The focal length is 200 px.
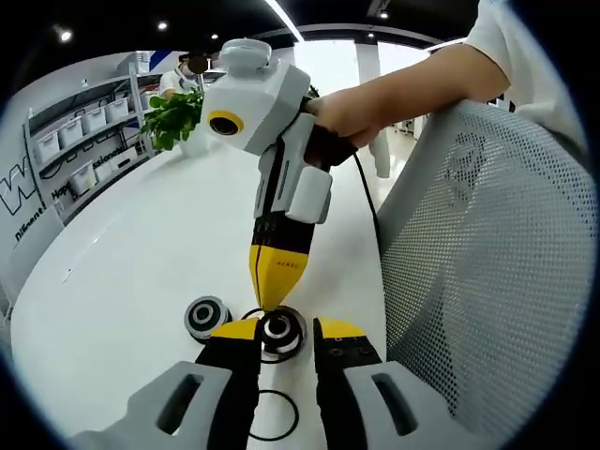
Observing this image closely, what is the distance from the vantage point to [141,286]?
19.1cm

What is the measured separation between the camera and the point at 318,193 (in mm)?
115

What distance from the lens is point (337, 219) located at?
260mm

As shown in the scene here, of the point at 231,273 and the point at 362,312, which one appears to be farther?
the point at 231,273

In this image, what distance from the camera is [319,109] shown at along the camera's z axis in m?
0.14

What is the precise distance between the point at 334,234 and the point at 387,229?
2.80 inches

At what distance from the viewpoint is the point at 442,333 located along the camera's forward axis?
0.367 ft

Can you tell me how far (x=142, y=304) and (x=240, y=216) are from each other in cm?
19.0

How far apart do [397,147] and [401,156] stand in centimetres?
52.7

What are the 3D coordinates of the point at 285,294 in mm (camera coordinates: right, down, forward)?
(-8, 45, 128)

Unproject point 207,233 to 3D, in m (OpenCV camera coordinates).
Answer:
(-0.127, 0.008, 0.264)

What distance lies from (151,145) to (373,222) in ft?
8.87

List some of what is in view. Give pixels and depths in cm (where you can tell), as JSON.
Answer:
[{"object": "thin black rubber ring", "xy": [249, 313]}, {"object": "wheel", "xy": [282, 332], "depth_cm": 13.0}]

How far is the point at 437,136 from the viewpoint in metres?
0.16

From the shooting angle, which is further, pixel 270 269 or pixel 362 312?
pixel 362 312

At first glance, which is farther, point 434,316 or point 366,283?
point 366,283

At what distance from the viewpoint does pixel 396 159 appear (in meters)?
2.69

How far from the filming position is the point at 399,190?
0.730 ft
